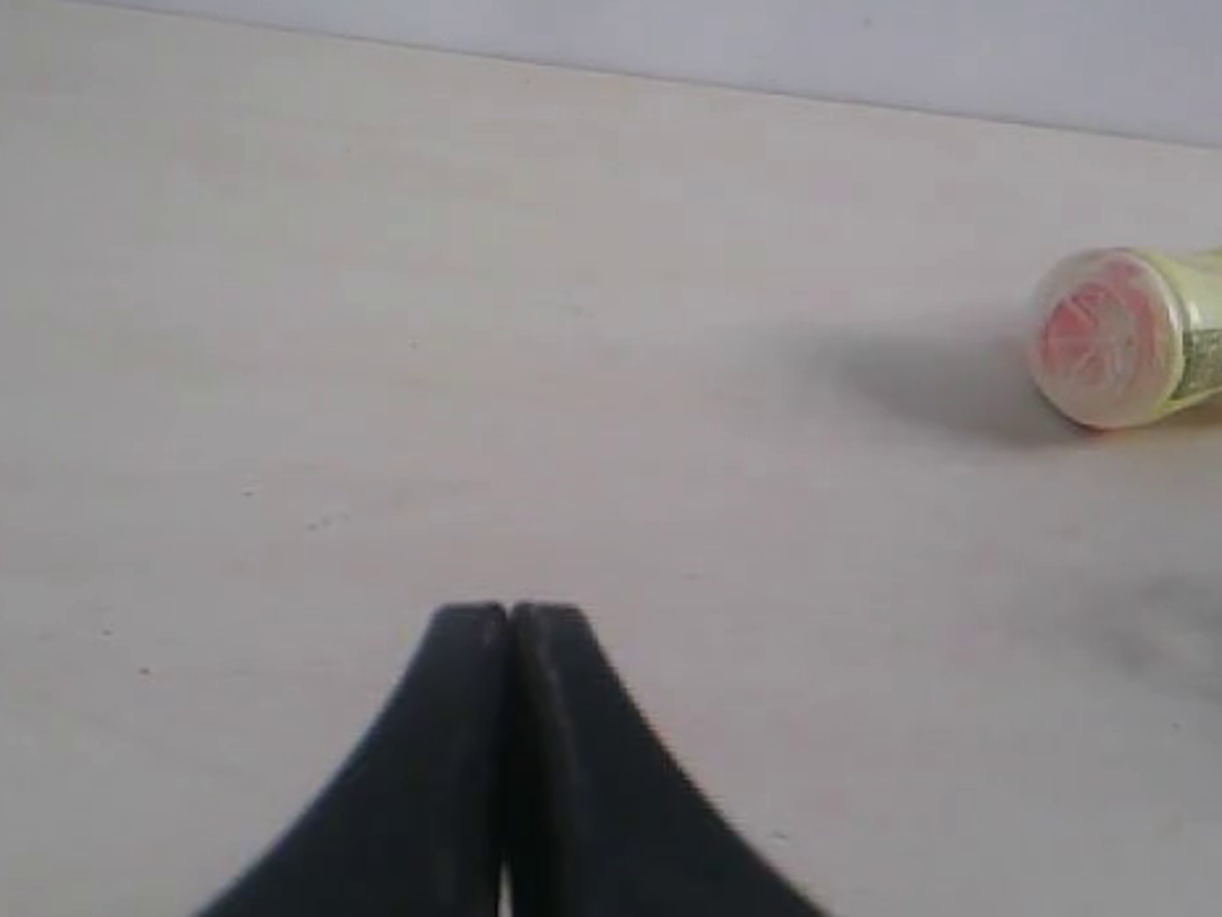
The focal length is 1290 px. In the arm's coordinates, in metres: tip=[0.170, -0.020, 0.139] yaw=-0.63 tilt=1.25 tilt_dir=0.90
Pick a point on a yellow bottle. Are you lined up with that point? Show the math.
Yellow bottle: at (1199, 333)
Where the gripper would land if lowered straight down: below the image
Error right in the image ≈ 0.246 m
Error up in the image ≈ 0.270 m
Image right, in the arm's axes = (cos(yaw), sin(yaw)) = (cos(-0.63), sin(-0.63)) = (0.808, -0.589)
Image up, in the arm's axes = (-sin(yaw), cos(yaw)) = (0.589, 0.808)
Move = error right * image right + error up * image up = 0.246 * (0.808, -0.589) + 0.270 * (0.589, 0.808) = (0.358, 0.073) m
New position = tip + move = (0.170, -0.020) + (0.358, 0.073) = (0.528, 0.053) m
Length of the move = sqrt(0.358^2 + 0.073^2) = 0.365 m
Lined up (within 0.02 m)? 0.365 >= 0.02, so no
